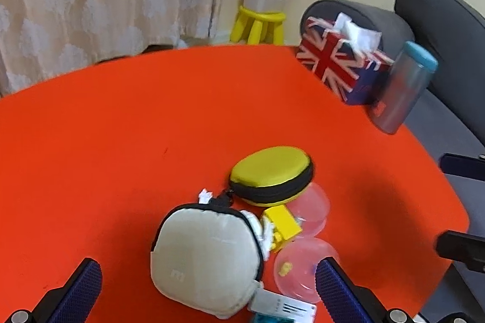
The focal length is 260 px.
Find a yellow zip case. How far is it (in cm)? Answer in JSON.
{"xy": [272, 174], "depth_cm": 20.9}
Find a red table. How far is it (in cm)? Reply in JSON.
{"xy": [80, 157], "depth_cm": 26.4}
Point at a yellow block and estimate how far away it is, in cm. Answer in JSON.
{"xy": [282, 223], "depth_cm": 20.9}
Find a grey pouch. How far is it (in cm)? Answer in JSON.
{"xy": [206, 263], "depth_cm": 18.2}
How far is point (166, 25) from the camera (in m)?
1.05
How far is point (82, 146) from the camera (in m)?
0.27
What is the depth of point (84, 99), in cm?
32.2
